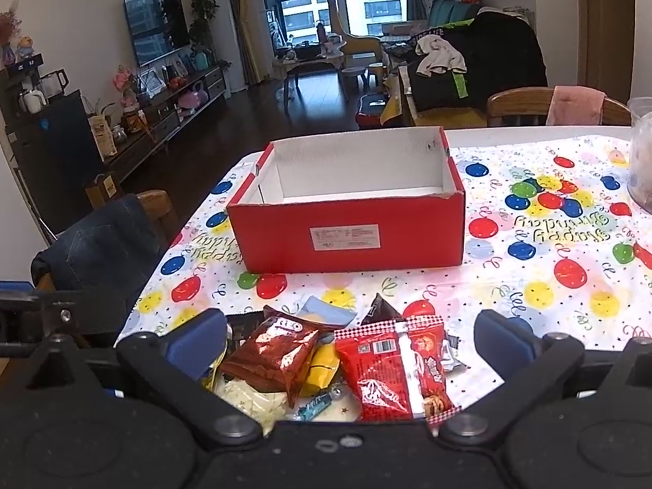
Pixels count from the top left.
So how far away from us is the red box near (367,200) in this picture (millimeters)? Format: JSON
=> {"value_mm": 433}
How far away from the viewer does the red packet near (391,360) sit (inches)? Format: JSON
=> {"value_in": 12.8}
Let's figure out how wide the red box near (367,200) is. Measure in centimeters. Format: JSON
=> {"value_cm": 27.8}
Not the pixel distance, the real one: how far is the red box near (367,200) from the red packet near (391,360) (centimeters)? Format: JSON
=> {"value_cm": 18.0}
